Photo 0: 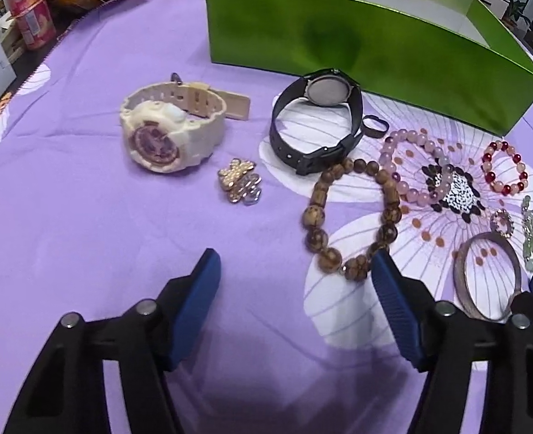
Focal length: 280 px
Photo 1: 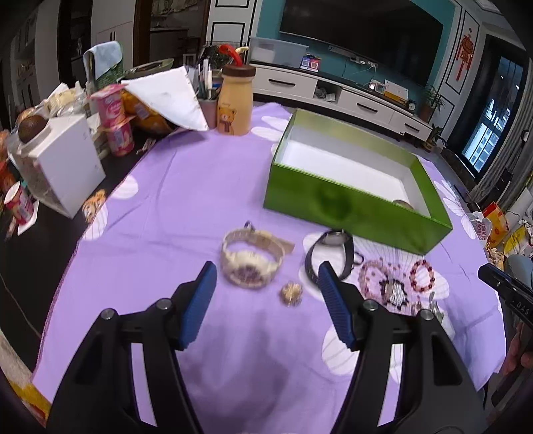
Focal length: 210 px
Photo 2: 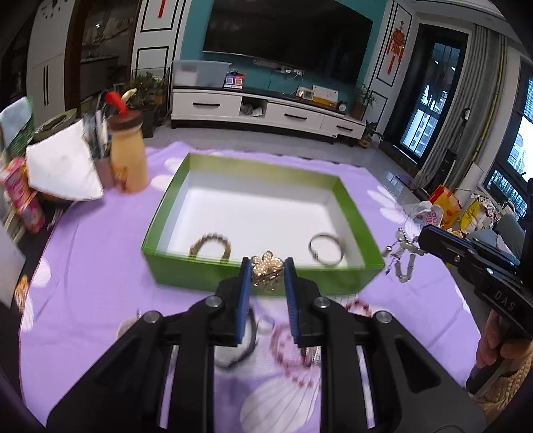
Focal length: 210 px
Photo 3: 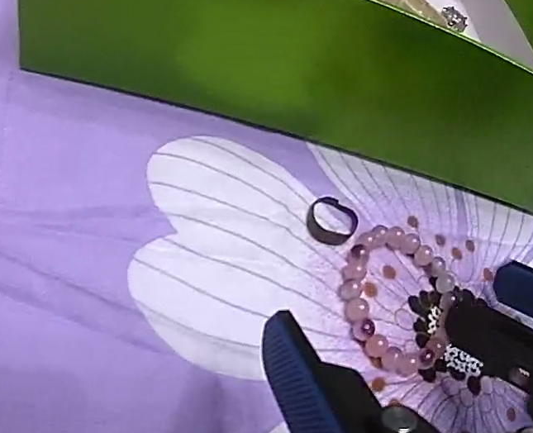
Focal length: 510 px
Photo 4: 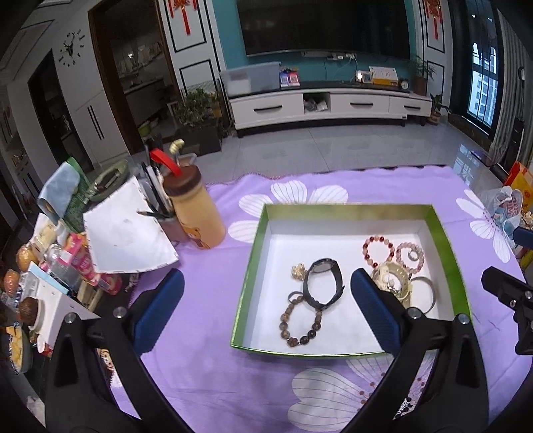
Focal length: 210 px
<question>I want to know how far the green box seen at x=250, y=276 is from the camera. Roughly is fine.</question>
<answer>23 centimeters</answer>
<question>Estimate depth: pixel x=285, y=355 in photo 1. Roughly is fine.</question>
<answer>16 centimeters</answer>
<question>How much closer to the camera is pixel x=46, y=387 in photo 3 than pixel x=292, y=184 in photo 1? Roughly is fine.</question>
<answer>10 centimeters</answer>
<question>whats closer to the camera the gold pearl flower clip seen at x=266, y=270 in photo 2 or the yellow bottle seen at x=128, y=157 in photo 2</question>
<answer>The gold pearl flower clip</answer>
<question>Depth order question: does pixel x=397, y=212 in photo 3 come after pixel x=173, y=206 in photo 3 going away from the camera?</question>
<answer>Yes</answer>
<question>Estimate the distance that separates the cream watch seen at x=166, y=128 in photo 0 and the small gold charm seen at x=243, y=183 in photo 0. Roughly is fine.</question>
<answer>5 centimeters</answer>
